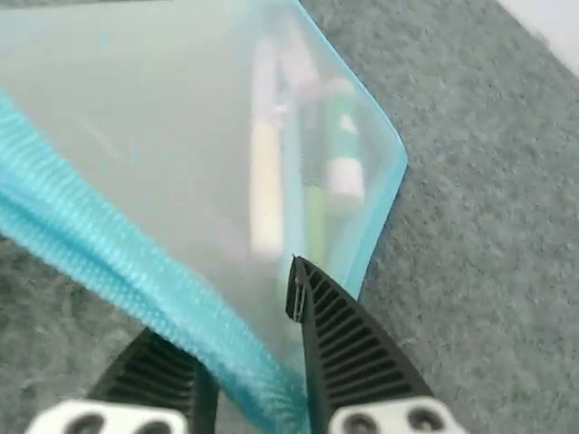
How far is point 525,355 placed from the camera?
0.807ft

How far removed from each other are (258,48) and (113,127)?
0.091m

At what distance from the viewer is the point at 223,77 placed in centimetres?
22.0

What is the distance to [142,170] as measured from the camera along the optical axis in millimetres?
194

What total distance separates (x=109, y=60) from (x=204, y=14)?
0.060 m

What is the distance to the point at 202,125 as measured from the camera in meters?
0.210

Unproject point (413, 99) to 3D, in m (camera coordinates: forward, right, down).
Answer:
(0.267, 0.076, -0.077)

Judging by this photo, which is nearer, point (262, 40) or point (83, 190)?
point (83, 190)

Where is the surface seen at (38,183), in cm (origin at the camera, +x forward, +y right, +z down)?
(7.6, -4.8, -0.6)

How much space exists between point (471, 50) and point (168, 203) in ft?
0.784

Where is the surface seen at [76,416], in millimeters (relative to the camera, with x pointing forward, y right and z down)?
(70, -38, 34)

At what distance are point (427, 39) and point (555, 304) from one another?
0.641 ft

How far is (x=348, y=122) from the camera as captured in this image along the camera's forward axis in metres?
0.236

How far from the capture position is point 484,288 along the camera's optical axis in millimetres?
249

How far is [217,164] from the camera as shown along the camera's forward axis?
20.8cm

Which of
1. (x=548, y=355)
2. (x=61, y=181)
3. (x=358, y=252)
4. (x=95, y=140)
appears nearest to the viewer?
(x=61, y=181)

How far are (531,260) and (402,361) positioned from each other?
21.8 centimetres

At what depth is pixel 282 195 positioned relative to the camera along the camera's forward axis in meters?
0.214

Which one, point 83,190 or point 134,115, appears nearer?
point 83,190

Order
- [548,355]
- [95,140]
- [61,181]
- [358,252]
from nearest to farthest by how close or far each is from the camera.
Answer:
[61,181] < [95,140] < [358,252] < [548,355]

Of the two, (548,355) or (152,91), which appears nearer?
(152,91)

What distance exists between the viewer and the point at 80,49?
0.650ft

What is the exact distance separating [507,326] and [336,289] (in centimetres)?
17.9
